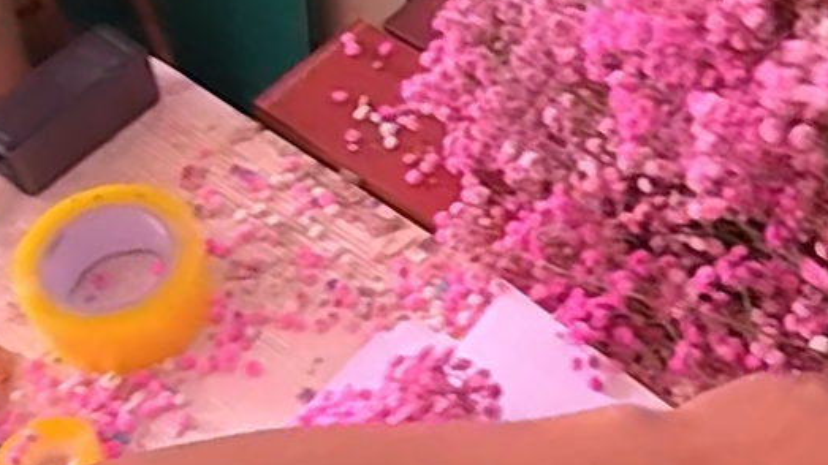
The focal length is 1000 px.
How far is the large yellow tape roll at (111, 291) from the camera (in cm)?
63.6
